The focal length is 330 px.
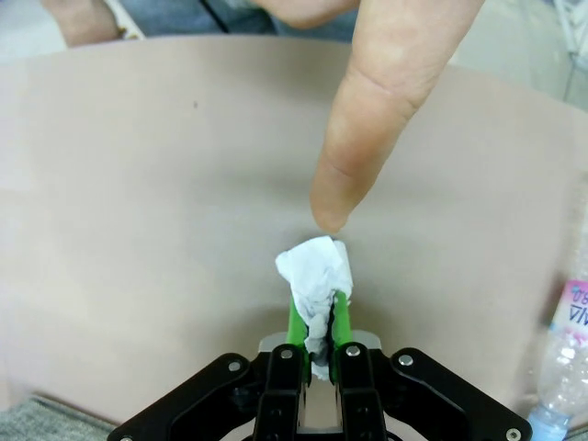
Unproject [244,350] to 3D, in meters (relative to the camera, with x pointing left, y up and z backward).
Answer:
(0.025, -0.064, -0.169)

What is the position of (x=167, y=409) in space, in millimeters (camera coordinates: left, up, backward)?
(36, -51, -82)

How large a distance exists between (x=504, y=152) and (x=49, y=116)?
0.952 ft

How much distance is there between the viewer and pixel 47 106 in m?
0.18

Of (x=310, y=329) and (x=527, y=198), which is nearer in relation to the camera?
(x=310, y=329)

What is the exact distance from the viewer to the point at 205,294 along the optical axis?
0.17m

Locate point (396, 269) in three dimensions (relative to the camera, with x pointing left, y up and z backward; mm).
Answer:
(-53, -21, -166)

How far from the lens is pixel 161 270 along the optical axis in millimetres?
172

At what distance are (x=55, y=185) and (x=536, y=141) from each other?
301 millimetres

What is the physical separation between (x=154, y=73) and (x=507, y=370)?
277 mm

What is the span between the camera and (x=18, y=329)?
177mm

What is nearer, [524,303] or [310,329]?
[310,329]

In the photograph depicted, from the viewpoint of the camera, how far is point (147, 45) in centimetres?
17.4

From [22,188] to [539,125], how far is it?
34.3 centimetres

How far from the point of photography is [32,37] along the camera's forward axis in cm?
110.5

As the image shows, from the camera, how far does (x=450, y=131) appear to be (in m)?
0.17

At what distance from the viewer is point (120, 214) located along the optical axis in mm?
173

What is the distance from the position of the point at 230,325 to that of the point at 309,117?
116 mm

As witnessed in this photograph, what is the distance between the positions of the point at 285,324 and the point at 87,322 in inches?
4.78

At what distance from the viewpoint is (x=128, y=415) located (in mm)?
172
